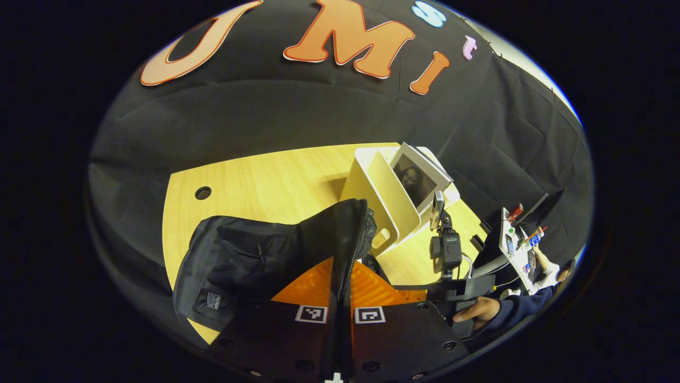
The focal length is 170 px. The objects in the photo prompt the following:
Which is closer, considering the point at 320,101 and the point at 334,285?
the point at 334,285

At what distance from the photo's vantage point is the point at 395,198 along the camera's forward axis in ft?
1.372

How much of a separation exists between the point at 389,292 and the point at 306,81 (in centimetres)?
56.2

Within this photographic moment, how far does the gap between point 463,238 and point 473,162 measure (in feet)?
2.339

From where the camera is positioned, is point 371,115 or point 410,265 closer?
point 410,265

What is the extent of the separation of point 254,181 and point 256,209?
125 mm

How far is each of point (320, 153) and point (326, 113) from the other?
198 millimetres

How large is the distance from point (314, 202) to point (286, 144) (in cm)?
29.7

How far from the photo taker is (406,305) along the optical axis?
6.4 centimetres

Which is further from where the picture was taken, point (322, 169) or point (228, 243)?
point (322, 169)

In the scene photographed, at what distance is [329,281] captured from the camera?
98 mm

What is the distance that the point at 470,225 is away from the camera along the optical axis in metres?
0.621

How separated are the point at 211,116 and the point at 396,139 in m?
0.908

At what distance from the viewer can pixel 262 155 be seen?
596mm

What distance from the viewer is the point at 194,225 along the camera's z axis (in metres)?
0.336

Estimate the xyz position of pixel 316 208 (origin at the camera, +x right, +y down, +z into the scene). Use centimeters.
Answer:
(-6.2, 4.1, 48.4)

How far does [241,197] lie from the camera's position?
0.447m

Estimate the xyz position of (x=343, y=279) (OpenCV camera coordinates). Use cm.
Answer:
(0.4, 6.2, 9.9)

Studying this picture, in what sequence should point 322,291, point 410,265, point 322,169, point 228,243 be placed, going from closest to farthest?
point 322,291
point 228,243
point 410,265
point 322,169

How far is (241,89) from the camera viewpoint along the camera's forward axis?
1.056 feet

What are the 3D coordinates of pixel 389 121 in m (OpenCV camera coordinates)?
(0.247, -0.410, 0.720)

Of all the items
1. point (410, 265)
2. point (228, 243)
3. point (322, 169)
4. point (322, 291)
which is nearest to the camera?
point (322, 291)

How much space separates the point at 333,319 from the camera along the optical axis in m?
0.060
